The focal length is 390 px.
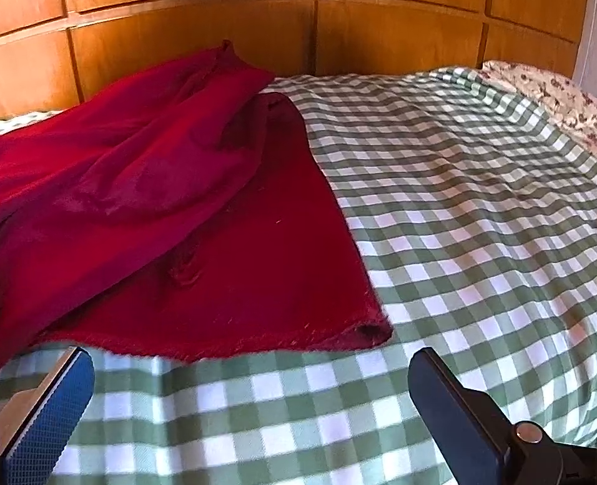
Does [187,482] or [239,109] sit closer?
[187,482]

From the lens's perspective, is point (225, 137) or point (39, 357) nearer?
point (39, 357)

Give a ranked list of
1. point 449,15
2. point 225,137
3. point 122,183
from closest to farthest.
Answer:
1. point 122,183
2. point 225,137
3. point 449,15

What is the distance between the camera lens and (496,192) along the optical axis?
35.4 centimetres

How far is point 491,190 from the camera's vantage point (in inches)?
14.01

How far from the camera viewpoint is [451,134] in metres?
0.447

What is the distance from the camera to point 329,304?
0.226m

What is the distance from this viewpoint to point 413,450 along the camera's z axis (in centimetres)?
17.7

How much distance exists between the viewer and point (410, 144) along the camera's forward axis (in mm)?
416

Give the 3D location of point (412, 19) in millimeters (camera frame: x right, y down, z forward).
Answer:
(220, -405, 608)

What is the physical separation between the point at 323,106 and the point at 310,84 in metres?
0.092

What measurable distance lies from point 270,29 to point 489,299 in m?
0.528

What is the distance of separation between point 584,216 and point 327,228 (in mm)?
301

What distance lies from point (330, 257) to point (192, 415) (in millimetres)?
133

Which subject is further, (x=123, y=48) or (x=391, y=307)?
(x=123, y=48)

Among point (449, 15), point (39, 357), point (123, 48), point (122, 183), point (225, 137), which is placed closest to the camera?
point (39, 357)

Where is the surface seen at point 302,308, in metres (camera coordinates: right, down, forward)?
(0.003, 0.038, 0.225)

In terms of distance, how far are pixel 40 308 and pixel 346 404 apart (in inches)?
6.96

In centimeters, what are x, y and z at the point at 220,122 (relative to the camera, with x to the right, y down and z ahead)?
(-6.8, -10.9, 33.4)

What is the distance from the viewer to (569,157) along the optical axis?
0.448 metres

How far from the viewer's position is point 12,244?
8.01 inches

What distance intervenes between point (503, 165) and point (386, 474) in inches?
14.57

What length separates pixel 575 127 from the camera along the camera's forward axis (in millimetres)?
548
